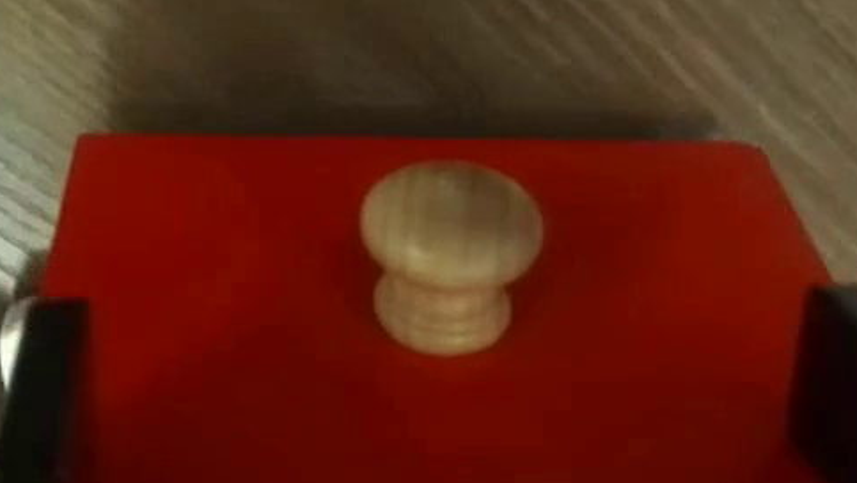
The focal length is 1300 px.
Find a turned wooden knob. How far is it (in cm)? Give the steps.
Location: (455, 229)
Opposite edges: (451, 162), (451, 354)
Span in the image = 354 − 162 = 192 px
True span ≈ 2.7 cm
Depth = focal length × true span ÷ span in the image = 1300 × 2.7 ÷ 192 = 18.3 cm
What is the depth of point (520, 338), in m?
0.176
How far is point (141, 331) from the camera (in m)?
0.175
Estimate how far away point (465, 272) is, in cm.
16.8
